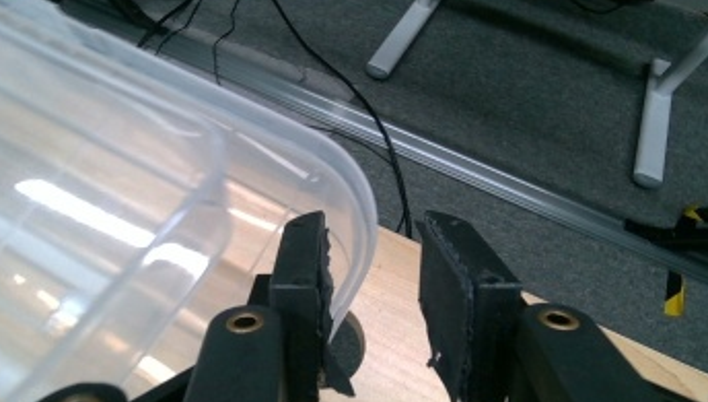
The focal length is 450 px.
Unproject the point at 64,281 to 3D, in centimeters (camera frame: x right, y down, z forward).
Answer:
(-16.0, 4.4, 23.8)

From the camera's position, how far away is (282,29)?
4.486ft

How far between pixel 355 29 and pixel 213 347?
4.740ft

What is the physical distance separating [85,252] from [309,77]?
3.608 ft

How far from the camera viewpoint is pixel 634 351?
10.64 inches

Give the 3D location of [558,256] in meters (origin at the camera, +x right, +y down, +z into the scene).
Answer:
(0.490, 0.134, 1.087)

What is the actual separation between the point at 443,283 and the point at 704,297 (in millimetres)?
1284

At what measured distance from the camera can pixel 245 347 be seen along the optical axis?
2.52 inches

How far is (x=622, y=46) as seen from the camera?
4.903 feet

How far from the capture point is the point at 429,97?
4.217 feet

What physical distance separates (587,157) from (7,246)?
1.30 m

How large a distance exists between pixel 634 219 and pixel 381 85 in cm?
74.6

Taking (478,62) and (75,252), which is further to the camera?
(478,62)

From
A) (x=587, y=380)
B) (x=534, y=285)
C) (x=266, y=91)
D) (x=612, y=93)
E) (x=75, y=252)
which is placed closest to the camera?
(x=587, y=380)

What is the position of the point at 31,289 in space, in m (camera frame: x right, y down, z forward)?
(-0.177, 0.049, 0.235)

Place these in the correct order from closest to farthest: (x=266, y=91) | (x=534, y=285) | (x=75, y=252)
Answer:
(x=75, y=252)
(x=534, y=285)
(x=266, y=91)

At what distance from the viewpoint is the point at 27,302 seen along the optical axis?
0.23 metres

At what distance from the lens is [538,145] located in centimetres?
123.8

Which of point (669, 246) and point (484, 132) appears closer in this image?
point (669, 246)

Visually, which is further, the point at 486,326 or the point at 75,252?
the point at 75,252

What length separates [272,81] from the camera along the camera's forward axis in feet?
4.12

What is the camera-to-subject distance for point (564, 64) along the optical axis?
1.42 meters

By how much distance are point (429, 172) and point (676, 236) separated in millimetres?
584
